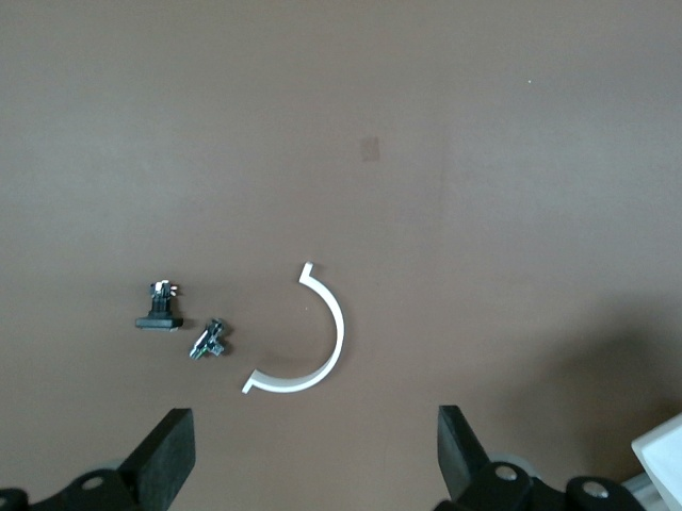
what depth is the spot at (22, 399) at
Looks like 581 millimeters.
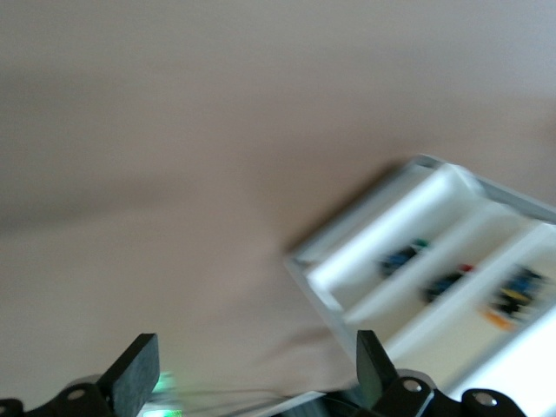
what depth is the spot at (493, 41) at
Looks like 502 millimeters.
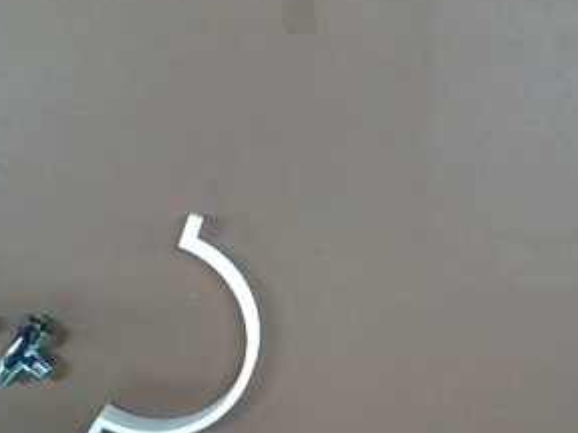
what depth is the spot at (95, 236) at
Looks like 599 millimeters.
